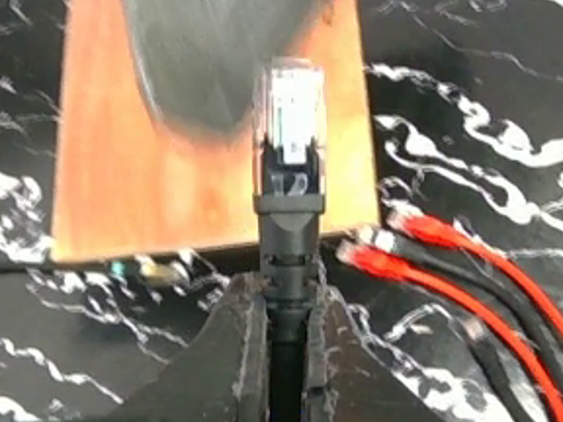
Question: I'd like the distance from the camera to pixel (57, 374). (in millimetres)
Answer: About 503 millimetres.

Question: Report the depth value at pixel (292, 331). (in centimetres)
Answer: About 12.6 centimetres.

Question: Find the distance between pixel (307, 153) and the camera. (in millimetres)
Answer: About 117 millimetres.

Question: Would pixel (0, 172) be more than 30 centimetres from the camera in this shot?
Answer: Yes.

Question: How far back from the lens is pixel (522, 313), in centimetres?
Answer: About 45.5 centimetres.

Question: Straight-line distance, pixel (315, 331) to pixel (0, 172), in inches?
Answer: About 19.7 inches.

